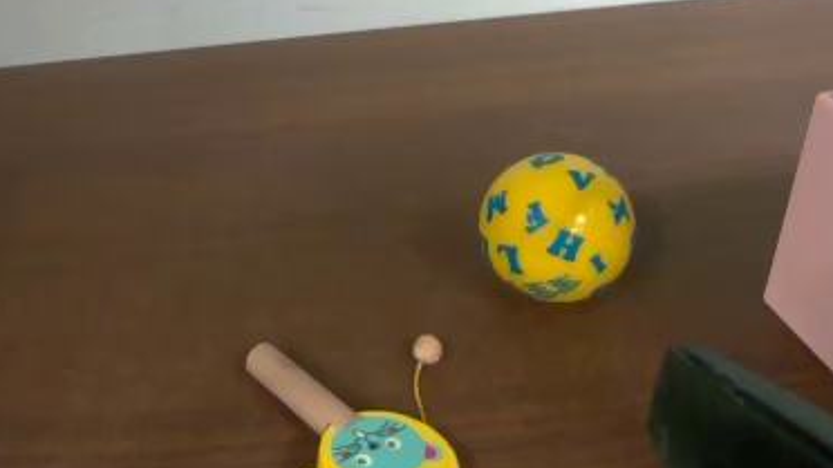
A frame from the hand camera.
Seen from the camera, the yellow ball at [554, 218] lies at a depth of 12.4 inches.
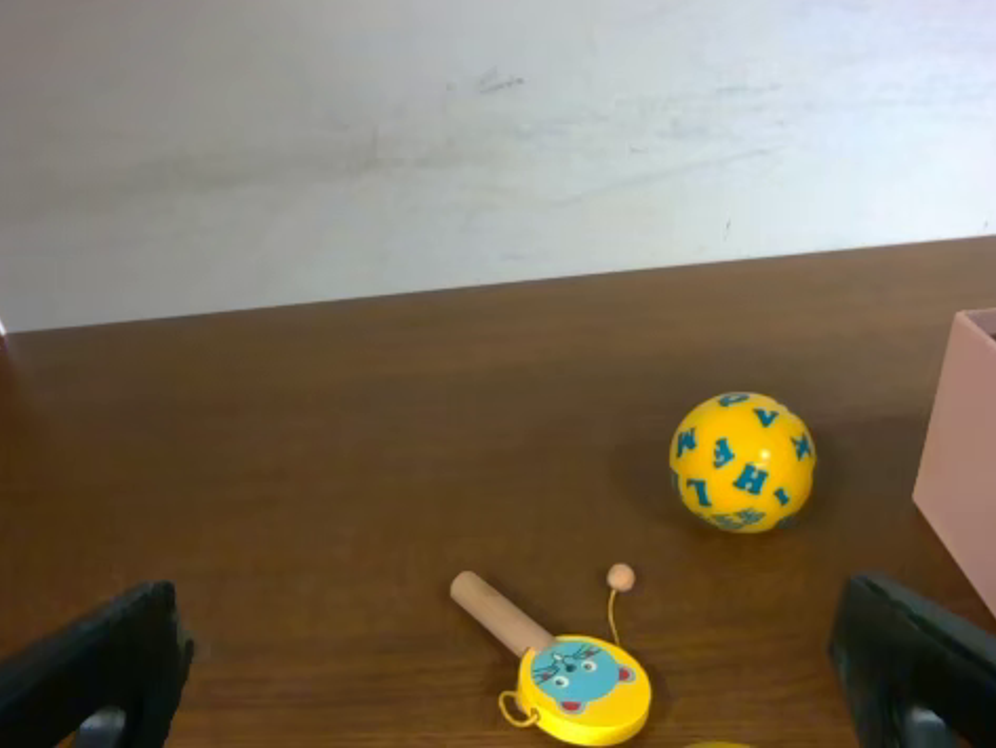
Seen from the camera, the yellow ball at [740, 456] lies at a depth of 12.4 inches.
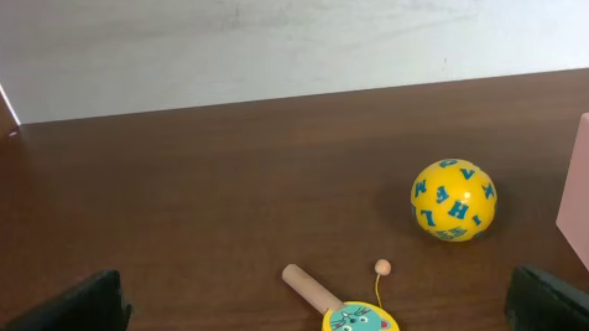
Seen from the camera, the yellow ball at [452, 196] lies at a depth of 12.4 inches.
